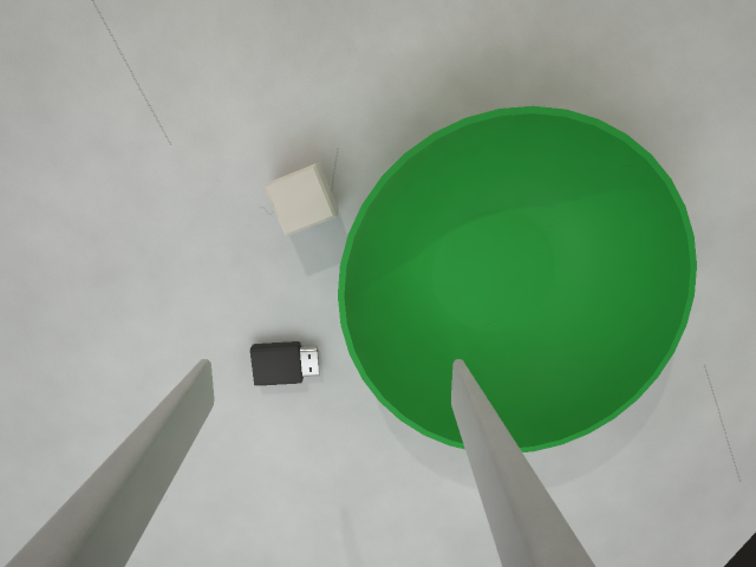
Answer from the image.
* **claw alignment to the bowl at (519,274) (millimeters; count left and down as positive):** (-94, -2)
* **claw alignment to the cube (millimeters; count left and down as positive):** (20, -46)
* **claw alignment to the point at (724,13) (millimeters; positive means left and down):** (-188, -132)
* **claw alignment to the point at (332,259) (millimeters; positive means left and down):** (7, -10)
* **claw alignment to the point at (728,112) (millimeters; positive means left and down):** (-198, -86)
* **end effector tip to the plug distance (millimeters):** 126
